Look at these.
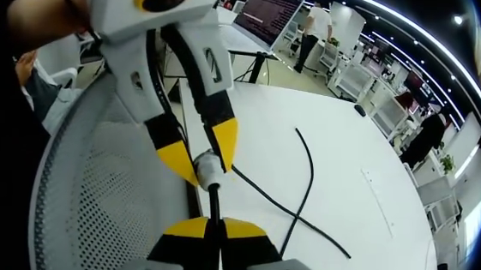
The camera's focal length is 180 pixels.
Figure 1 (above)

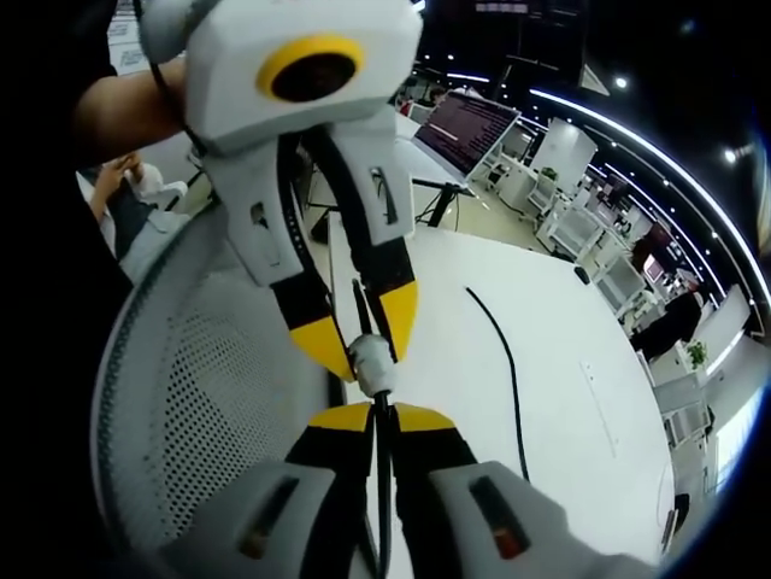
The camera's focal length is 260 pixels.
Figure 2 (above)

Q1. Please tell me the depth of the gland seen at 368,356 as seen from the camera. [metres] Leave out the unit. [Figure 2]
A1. 0.120

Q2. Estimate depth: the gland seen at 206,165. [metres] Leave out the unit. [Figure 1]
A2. 0.141

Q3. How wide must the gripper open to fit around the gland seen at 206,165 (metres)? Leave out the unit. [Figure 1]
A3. 0.020

